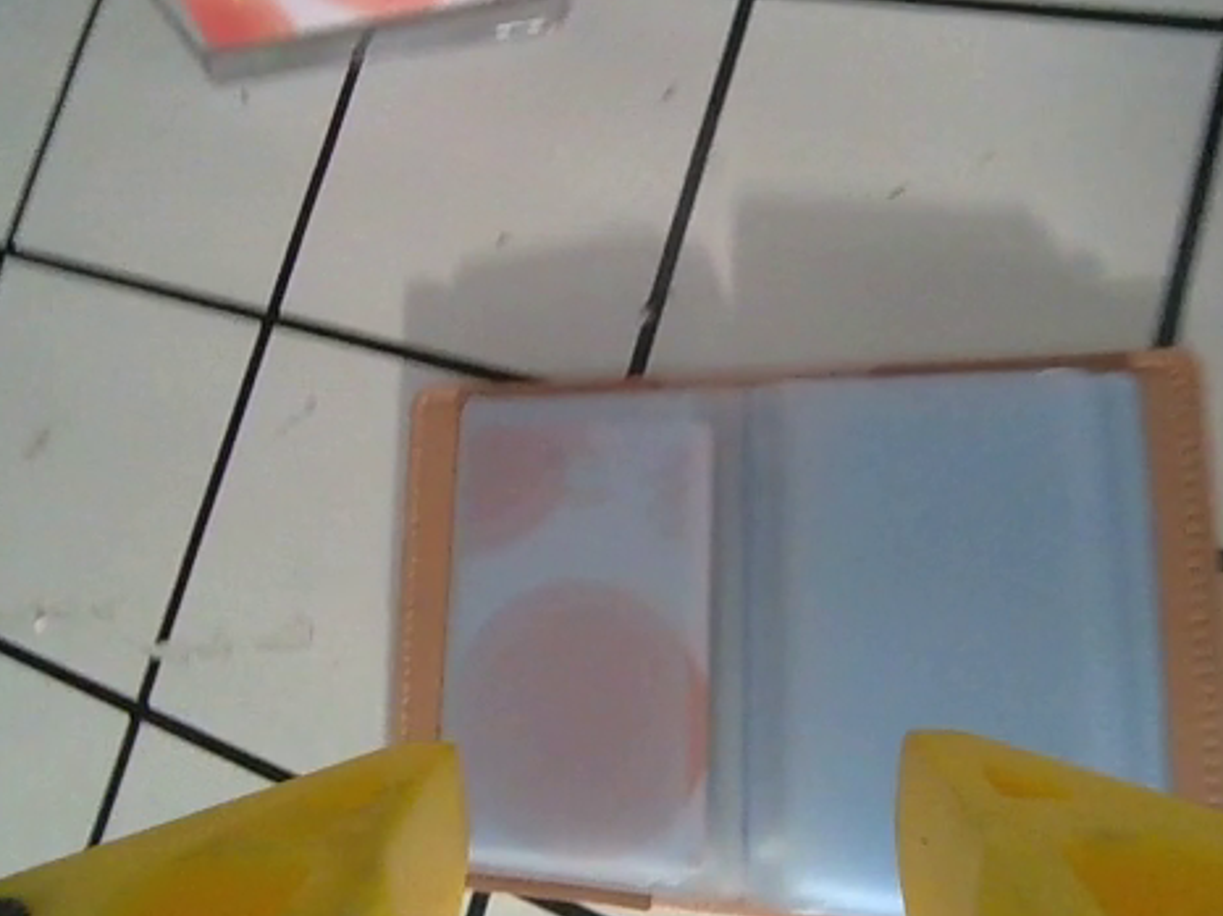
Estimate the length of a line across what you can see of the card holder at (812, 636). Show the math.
True size ≈ 15.8 cm
Edge pixels: (400, 672), (1215, 630)
Apparent size = √((1215 - 400)² + (672 - 630)²) = 816 px
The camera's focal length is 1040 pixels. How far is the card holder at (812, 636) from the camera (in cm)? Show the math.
Depth = focal length · true size / apparent size = 1040 · 15.8 / 816 = 20.1 cm
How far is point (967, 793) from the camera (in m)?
0.076
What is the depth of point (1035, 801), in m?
0.075
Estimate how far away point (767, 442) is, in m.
0.203
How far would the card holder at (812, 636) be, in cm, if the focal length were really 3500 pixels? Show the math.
Depth = focal length · true size / apparent size = 3500 · 15.8 / 816 = 67.8 cm
